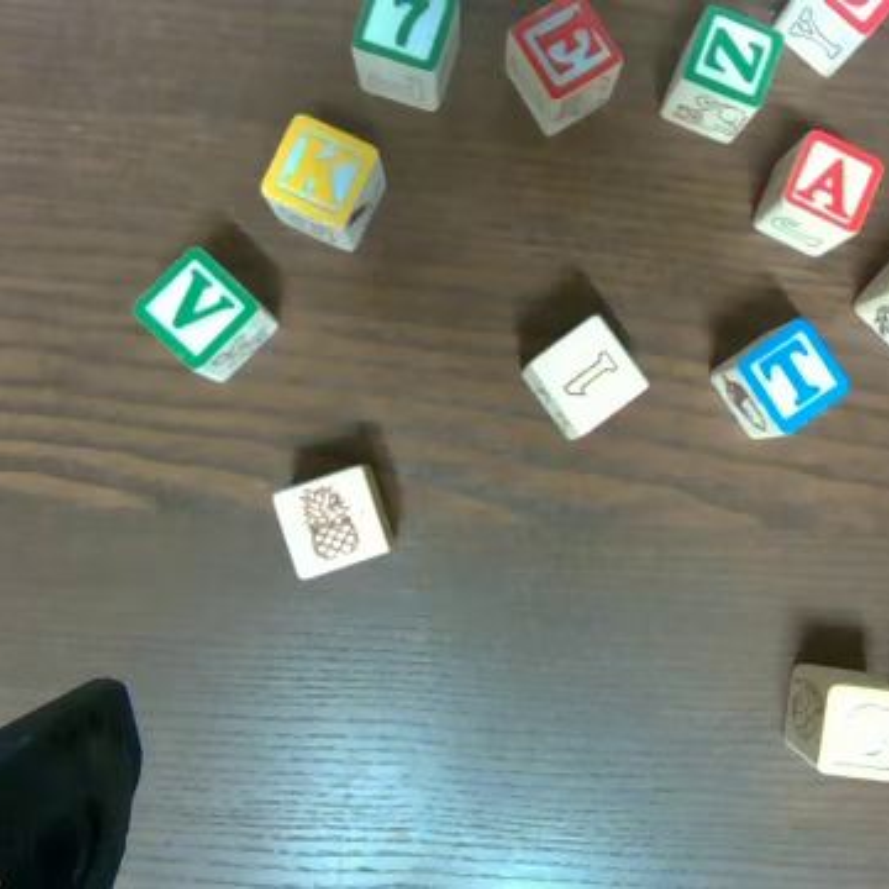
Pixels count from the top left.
Suppose the picture is spun 180°: on which side of the white picture cube seen at (586, 379) does the red-faced cube seen at (826, 176) land, right or left? Answer in JSON.

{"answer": "left"}

Treated as a south-up map, would the red-faced cube seen at (826, 176) lie to the north of the white picture cube seen at (586, 379)? Answer in JSON.

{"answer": "no"}

If the picture were mirrored horizontally, on which side of the white picture cube seen at (586, 379) would the red-faced cube seen at (826, 176) show up, left or right? Answer in JSON.

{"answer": "left"}

